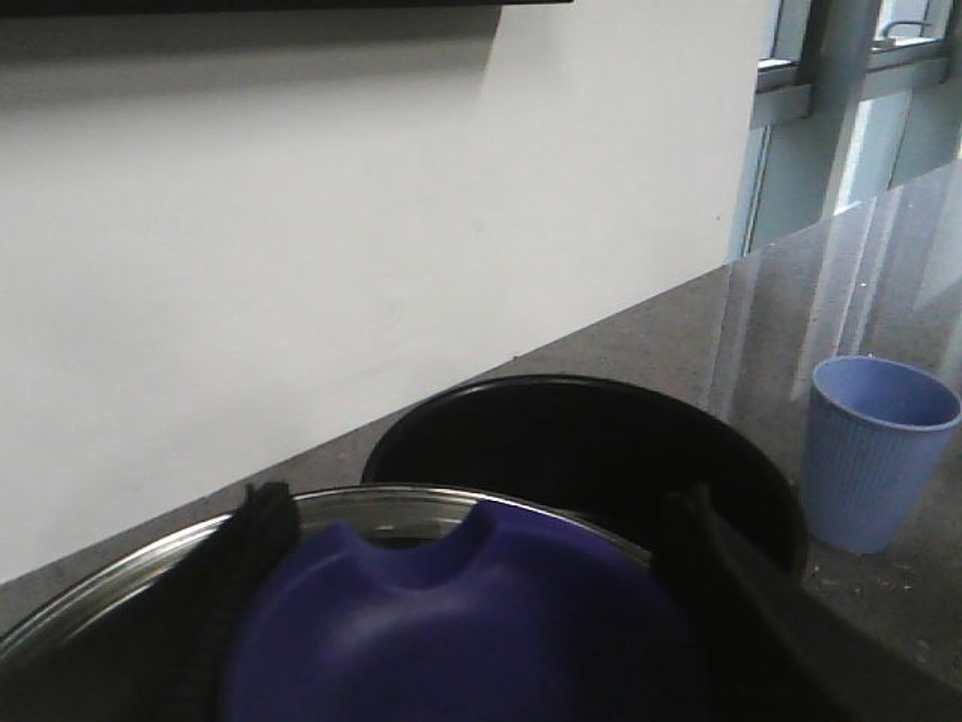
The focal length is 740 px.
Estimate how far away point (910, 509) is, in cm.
45.1
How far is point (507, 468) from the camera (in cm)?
38.2
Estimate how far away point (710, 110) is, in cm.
73.3
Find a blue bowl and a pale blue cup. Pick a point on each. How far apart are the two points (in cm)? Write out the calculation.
Blue bowl: pixel (516, 617), depth ≈ 9.7 cm
Pale blue cup: pixel (853, 500), depth ≈ 44.1 cm
Gap in the image plane ≈ 22.3 cm
Depth gap = 44.1 - 9.7 = 34.4 cm
Straight-line distance = √(gap in the image plane² + depth gap²) = √(22.3² + 34.4²) = 41.0 cm
